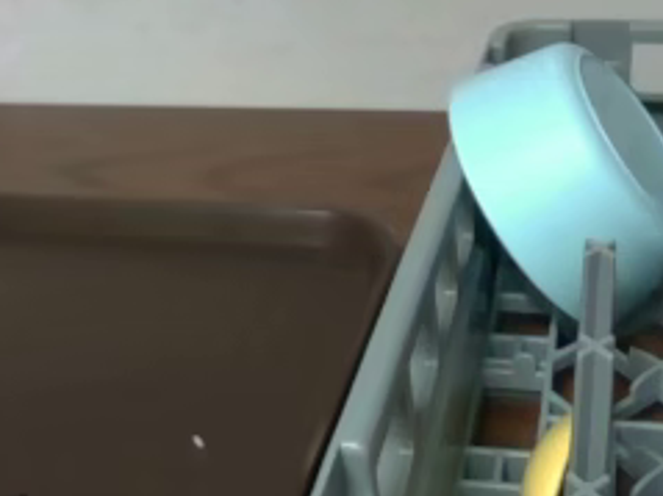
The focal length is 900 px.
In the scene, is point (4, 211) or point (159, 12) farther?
point (159, 12)

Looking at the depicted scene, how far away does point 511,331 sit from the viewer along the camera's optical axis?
38.3cm

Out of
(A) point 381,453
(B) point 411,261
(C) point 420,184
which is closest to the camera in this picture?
(A) point 381,453

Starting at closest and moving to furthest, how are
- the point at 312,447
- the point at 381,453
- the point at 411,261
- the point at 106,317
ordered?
the point at 381,453, the point at 411,261, the point at 312,447, the point at 106,317

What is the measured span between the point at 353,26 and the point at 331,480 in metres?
0.456

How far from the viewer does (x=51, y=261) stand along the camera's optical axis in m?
0.492

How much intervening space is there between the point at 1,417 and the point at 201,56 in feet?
1.104

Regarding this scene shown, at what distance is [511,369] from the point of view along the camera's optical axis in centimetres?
35.4

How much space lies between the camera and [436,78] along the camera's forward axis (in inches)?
24.15

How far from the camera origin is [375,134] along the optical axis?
0.600 meters

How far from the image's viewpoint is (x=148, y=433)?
0.367m

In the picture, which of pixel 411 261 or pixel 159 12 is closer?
pixel 411 261

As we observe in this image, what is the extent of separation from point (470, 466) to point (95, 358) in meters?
0.182

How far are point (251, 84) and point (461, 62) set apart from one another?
0.152 m

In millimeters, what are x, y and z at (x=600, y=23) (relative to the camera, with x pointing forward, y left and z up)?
(452, -140, 117)

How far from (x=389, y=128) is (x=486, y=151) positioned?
29.0 centimetres

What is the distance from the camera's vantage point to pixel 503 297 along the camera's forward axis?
38.9cm

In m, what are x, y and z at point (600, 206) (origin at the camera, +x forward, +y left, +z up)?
(0.307, -0.095, 0.015)

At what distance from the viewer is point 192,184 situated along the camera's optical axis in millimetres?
560

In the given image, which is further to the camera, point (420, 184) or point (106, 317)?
point (420, 184)

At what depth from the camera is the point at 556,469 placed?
0.896 feet

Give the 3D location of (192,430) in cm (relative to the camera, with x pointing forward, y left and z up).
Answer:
(36.5, 5.2, -7.2)

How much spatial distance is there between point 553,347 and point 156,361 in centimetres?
17.1
